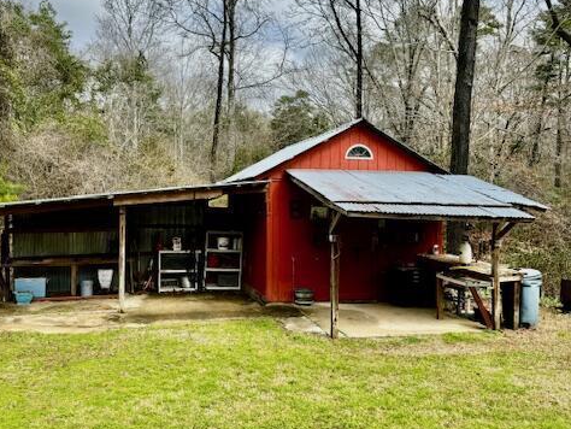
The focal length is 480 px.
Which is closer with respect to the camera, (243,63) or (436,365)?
(436,365)

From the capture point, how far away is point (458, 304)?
368 inches

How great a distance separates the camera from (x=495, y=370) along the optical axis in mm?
6037

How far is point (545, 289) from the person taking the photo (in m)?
11.7

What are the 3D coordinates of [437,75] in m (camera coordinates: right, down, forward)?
(5.05, -4.63, 16.38)

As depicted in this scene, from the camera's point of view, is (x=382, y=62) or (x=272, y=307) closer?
(x=272, y=307)

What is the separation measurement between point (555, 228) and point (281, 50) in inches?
564

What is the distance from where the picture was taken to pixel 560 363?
6.42 m

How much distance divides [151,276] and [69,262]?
187cm

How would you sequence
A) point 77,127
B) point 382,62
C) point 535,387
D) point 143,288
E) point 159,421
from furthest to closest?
point 382,62 → point 77,127 → point 143,288 → point 535,387 → point 159,421

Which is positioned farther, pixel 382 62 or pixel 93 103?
pixel 382 62

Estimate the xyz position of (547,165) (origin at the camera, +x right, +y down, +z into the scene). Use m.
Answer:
(9.72, -1.82, 18.52)

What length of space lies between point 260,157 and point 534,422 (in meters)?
17.1

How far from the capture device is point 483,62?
17038mm

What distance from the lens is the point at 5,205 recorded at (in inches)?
306

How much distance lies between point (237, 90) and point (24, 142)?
11439mm

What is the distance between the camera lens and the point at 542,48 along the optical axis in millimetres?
13977

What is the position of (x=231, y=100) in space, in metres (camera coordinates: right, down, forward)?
(-2.30, -4.85, 20.56)

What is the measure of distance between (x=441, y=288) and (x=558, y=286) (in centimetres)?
504

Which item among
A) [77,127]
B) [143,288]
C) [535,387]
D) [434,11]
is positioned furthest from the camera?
[434,11]

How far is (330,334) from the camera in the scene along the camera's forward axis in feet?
24.2

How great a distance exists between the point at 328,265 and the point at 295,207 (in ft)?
4.40

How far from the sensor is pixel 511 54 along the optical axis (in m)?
16.9
